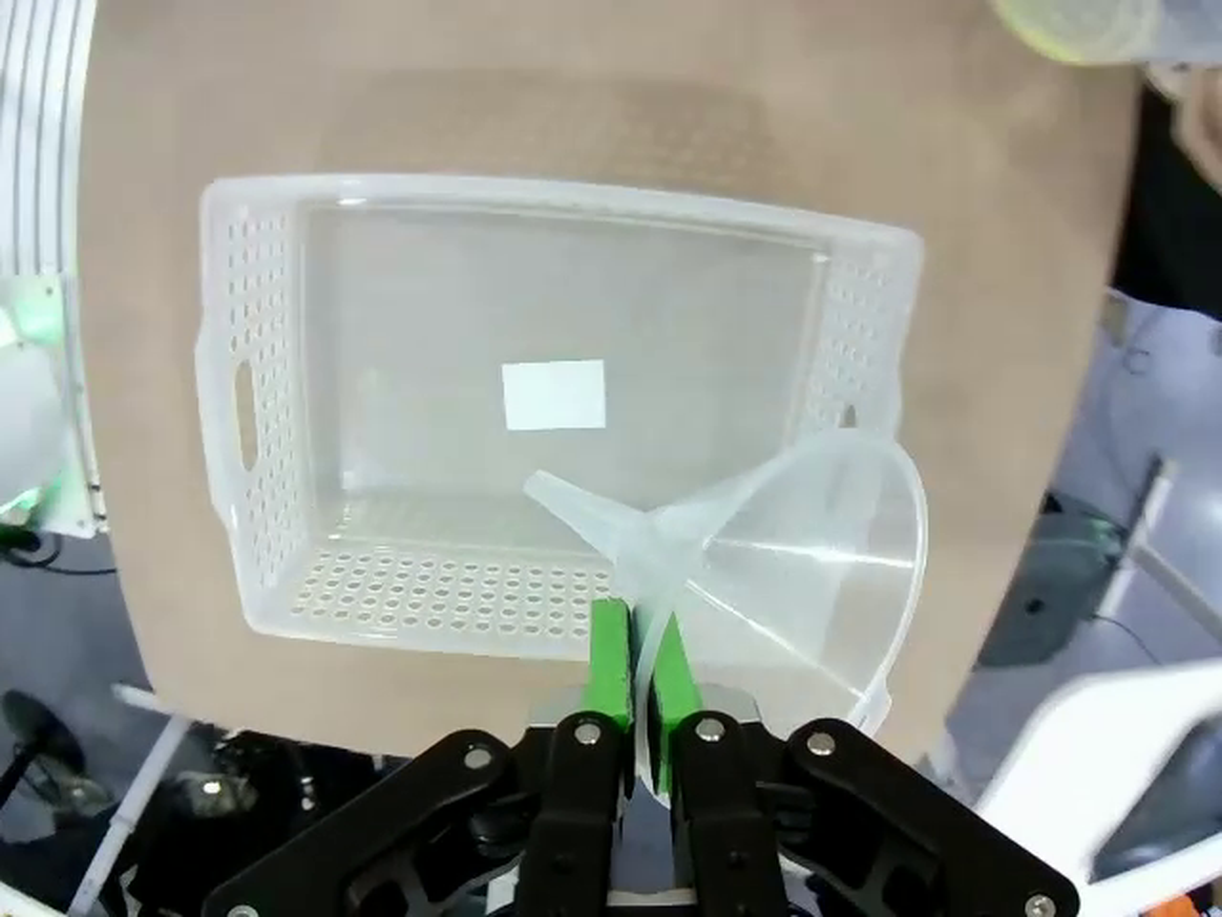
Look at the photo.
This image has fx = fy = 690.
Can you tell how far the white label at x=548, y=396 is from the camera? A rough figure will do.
35 cm.

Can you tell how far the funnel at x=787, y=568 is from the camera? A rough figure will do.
18 cm.

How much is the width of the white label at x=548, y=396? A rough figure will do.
3 cm.

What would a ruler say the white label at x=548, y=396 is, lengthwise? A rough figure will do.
5 cm.

